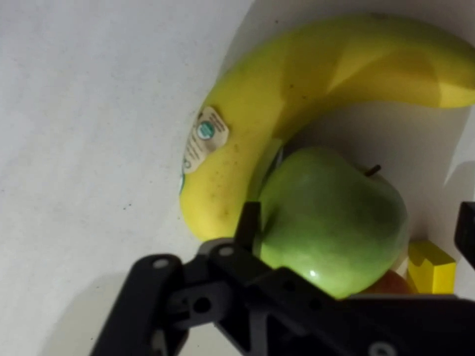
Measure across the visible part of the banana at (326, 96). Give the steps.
True size ≈ 14.2 cm
Edges: (182, 175), (446, 32)
Size in pixels = sqrt((446 - 182)^2 + (175 - 32)^2) = 300 px
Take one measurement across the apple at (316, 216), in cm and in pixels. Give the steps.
True size ≈ 7.1 cm
Edges: (262, 188), (397, 258)
Size in pixels = sqrt((397 - 262)^2 + (258 - 188)^2) = 152 px
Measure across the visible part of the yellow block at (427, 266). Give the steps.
True size ≈ 2.9 cm
Edges: (408, 266), (455, 268)
Size in pixels = sqrt((455 - 408)^2 + (268 - 266)^2) = 47 px
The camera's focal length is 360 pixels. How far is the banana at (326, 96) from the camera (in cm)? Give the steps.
Distance from the camera = focal length * true size / size in pixels = 360 * 14.2 / 300 = 17.0 cm
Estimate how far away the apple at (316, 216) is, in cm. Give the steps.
Distance from the camera = focal length * true size / size in pixels = 360 * 7.1 / 152 = 16.8 cm
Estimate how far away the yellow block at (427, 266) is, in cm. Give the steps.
Distance from the camera = focal length * true size / size in pixels = 360 * 2.9 / 47 = 22.2 cm
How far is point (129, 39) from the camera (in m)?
0.166
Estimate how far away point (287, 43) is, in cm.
15.7
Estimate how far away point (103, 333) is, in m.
0.083
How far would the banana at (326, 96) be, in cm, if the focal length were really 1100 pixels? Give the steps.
Distance from the camera = focal length * true size / size in pixels = 1100 * 14.2 / 300 = 52.1 cm
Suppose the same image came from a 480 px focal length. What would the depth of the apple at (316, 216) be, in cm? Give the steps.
Distance from the camera = focal length * true size / size in pixels = 480 * 7.1 / 152 = 22.4 cm
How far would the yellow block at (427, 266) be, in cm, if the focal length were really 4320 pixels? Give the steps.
Distance from the camera = focal length * true size / size in pixels = 4320 * 2.9 / 47 = 266.6 cm
